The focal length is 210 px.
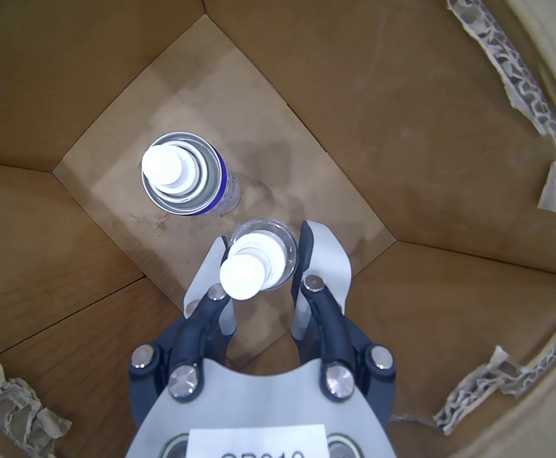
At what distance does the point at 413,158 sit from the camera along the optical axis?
0.359 ft

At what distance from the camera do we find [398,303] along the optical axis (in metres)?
0.150

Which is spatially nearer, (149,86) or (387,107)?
(387,107)

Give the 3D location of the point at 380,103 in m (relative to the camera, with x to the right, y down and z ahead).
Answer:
(0.056, -0.065, 0.101)

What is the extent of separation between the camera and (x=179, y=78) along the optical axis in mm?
190

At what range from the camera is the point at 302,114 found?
0.610ft

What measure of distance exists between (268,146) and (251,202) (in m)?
0.056

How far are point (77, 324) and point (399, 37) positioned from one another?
0.225 meters

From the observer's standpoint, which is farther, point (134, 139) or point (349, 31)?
point (134, 139)

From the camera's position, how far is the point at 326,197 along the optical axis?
206 mm

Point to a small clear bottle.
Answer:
(254, 264)

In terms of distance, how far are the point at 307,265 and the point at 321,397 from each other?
0.044m

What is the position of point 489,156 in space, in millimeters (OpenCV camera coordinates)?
(83, -28, 72)

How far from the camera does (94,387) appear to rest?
0.115m

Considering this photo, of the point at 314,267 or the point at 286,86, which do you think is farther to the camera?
the point at 286,86

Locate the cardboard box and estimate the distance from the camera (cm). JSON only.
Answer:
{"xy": [392, 130], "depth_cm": 10.8}

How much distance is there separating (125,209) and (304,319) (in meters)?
0.207

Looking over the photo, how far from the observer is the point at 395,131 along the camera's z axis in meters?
0.106

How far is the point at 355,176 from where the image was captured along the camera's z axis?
18.7 centimetres

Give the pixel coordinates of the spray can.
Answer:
(181,183)
